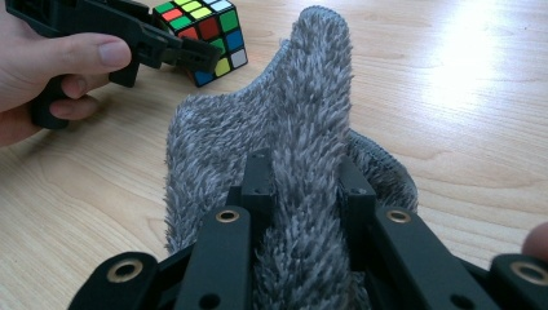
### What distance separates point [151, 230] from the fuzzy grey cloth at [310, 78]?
Approx. 144 mm.

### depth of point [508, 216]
Approx. 156 mm.

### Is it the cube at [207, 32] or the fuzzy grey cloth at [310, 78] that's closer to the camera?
The fuzzy grey cloth.

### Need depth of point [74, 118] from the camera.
Approx. 230 mm.

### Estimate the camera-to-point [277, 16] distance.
Approx. 323 mm.

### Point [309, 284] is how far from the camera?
Approx. 69 mm.

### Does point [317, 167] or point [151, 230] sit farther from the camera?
Point [151, 230].

